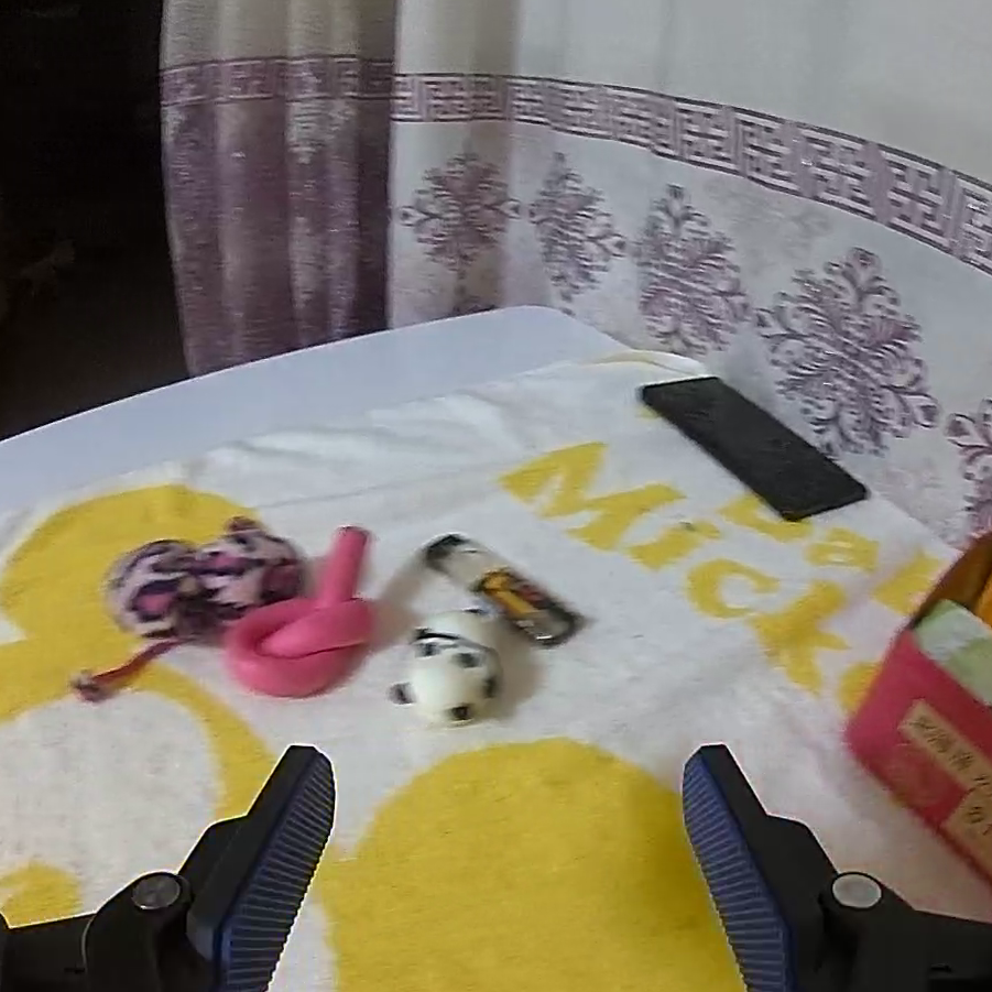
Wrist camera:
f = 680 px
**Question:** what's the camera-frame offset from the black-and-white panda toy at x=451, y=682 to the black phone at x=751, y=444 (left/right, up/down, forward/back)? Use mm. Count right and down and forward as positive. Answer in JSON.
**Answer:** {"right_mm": 176, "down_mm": -124, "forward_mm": 175}

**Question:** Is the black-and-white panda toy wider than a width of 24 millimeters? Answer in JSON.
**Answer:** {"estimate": true}

